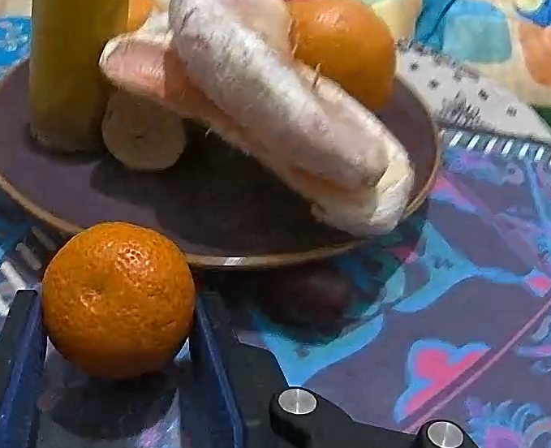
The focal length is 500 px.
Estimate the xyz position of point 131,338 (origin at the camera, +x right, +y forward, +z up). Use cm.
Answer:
(-2.9, 10.1, -2.5)

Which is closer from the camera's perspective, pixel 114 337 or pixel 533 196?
pixel 114 337

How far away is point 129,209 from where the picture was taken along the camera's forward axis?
16.7 cm

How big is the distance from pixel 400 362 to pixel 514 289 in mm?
62

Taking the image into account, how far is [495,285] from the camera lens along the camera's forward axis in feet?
0.579

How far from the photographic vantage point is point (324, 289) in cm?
14.6

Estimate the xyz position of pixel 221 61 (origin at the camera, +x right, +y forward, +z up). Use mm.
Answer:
(-13, 130, 43)

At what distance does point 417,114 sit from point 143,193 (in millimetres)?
126

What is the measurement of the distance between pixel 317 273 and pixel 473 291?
0.067 meters

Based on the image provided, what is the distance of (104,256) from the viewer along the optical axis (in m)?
0.103

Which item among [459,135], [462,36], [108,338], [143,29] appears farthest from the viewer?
[462,36]

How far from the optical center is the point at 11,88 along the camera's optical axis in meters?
0.198

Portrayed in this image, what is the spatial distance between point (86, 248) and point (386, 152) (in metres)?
0.086

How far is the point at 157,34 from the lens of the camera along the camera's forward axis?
0.170 m

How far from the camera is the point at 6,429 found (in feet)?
0.221

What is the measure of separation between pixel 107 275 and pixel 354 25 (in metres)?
0.142

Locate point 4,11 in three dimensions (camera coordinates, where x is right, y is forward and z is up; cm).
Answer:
(-31.0, 49.5, 25.6)

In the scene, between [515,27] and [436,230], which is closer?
[436,230]

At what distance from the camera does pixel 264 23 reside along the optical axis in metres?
0.158

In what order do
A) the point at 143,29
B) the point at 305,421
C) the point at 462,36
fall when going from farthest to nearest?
the point at 462,36 → the point at 143,29 → the point at 305,421

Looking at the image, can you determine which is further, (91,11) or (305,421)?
(91,11)

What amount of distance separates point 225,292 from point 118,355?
57 millimetres

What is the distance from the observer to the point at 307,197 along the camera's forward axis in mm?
144
